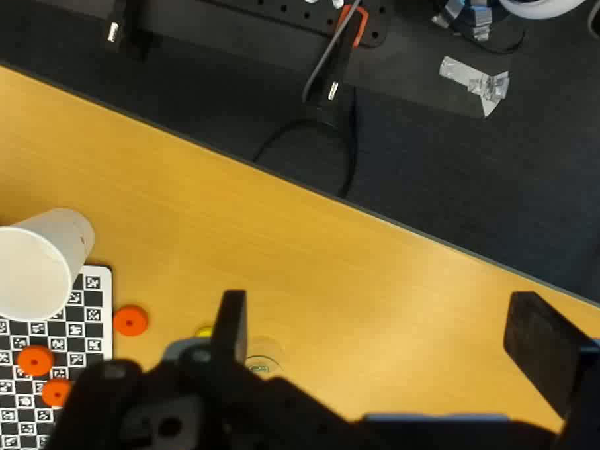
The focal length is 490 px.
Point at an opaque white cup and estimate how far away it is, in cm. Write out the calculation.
Pixel: (24, 259)
Opposite edges: (19, 222), (49, 317)
Size in pixels = sqrt((49 - 19)**2 + (317 - 222)**2) = 100 px
True size ~ 8.9 cm
Depth = focal length * true size / size in pixels = 490 * 8.9 / 100 = 43.6 cm
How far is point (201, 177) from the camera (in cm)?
50.1
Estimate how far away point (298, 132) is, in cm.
149.1
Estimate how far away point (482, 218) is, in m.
1.601
